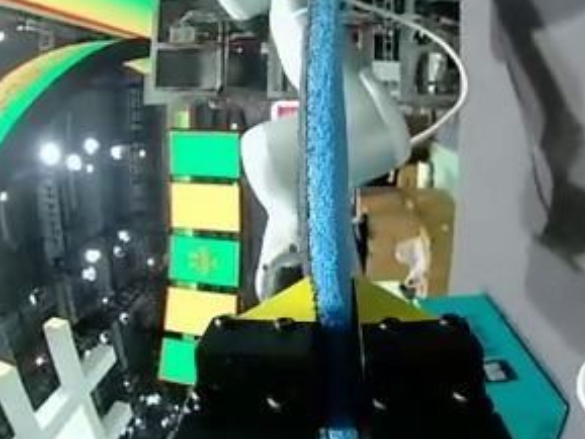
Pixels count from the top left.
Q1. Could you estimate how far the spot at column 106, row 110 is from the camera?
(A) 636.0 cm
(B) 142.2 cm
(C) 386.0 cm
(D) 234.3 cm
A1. A

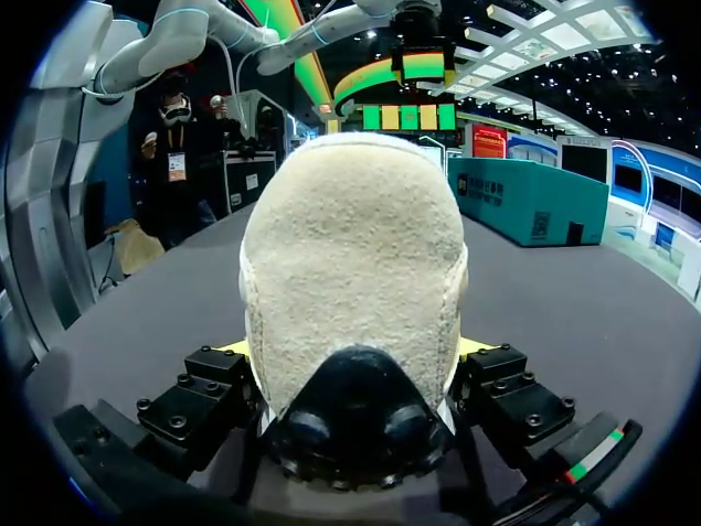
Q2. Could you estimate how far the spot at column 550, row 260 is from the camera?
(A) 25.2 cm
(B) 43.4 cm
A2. A

